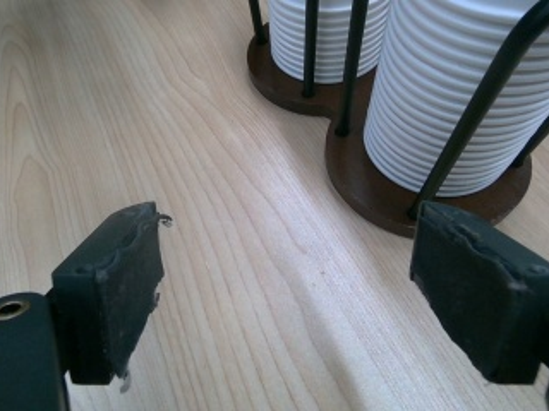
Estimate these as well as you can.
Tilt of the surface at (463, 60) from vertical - 0 deg
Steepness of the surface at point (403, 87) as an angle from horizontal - 89 deg
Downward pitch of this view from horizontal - 58 deg
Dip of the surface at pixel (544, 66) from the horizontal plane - 89 deg
